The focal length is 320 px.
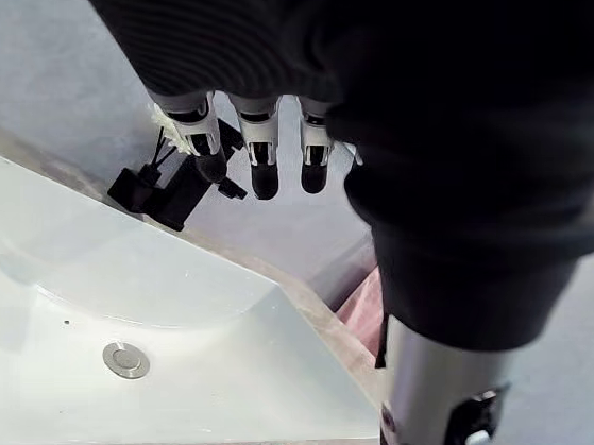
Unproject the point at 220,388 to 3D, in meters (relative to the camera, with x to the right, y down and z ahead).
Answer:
(-0.097, 0.210, 0.399)

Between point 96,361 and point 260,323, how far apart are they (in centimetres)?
25.9

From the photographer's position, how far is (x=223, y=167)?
174 millimetres

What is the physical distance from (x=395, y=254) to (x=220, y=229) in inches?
21.73

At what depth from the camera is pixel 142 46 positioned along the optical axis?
2.79 inches

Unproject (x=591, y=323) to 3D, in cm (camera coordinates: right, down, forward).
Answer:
(91.4, 31.4, 96.6)

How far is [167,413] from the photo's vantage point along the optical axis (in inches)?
12.56

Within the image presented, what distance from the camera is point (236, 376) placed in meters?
0.431

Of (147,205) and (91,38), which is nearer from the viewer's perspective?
(91,38)

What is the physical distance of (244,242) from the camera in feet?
2.067

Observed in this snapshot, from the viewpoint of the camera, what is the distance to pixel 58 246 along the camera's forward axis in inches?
13.80

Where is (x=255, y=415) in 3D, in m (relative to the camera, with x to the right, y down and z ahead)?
(-0.050, 0.232, 0.376)

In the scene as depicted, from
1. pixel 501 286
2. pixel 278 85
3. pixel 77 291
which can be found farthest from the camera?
pixel 77 291

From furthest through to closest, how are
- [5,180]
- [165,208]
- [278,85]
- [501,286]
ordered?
1. [165,208]
2. [5,180]
3. [278,85]
4. [501,286]

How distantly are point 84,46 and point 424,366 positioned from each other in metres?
0.489

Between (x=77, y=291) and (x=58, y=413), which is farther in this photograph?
(x=77, y=291)

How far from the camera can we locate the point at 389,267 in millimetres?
62

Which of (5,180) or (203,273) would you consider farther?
(203,273)

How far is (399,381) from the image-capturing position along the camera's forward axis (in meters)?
0.070

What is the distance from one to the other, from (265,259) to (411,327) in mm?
623

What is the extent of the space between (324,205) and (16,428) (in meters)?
0.576

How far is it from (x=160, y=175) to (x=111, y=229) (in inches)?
4.86

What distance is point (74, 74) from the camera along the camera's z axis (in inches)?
15.54
